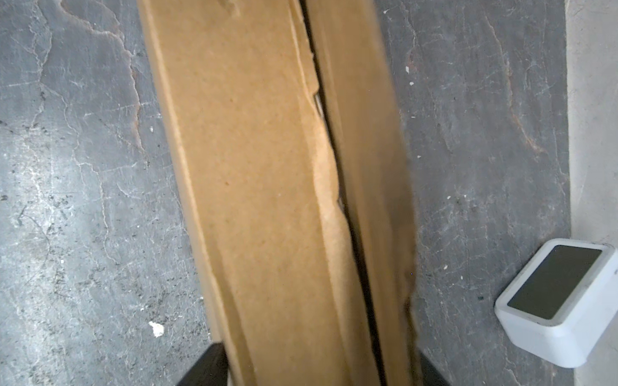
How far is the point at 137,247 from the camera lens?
21.7 cm

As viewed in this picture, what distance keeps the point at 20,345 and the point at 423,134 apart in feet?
1.221

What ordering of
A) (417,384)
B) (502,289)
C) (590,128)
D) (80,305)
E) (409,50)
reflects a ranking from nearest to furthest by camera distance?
(417,384) < (80,305) < (409,50) < (502,289) < (590,128)

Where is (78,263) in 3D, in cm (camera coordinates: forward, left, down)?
(20.5, 16.4, 4.7)

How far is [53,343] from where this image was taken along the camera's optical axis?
200mm

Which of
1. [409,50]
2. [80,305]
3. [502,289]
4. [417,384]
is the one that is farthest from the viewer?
[502,289]

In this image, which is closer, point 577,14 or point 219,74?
point 219,74

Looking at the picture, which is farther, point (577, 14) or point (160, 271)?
point (577, 14)

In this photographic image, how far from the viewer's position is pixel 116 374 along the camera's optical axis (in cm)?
21.1

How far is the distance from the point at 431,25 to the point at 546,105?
7.94 inches

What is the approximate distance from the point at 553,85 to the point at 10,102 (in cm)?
56.9

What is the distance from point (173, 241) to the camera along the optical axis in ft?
0.739

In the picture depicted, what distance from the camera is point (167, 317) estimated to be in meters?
0.223

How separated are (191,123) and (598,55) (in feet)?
1.815

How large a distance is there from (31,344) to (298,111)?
247mm

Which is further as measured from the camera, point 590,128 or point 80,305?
point 590,128

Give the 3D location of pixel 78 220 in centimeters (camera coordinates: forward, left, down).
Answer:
(20.6, 16.4, 1.8)

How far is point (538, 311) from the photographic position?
292mm

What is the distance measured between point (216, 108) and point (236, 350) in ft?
0.207

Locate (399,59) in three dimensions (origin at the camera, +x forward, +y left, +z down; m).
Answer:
(0.299, -0.095, -0.132)

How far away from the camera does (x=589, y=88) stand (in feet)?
1.296

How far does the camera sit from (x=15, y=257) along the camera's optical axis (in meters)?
0.194

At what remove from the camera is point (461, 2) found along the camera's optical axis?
0.330m
